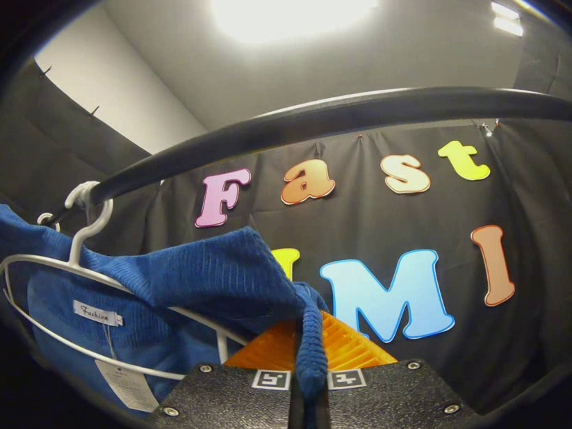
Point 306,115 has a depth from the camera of eight centimetres.
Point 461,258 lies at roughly forty-nine centimetres from the camera.
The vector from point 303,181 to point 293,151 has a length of twenty-four centimetres.
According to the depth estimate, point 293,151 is one hundred three centimetres from the camera.
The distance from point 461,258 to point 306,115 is sixty-seven centimetres.
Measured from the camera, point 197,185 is one hundred eight centimetres away.
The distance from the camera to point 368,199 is seventy-four centimetres.
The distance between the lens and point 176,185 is one hundred thirteen centimetres.
